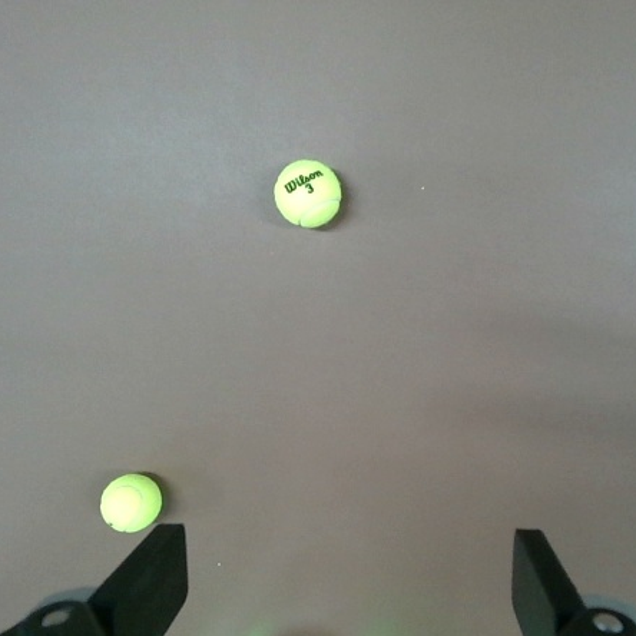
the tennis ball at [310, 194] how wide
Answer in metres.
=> 0.068
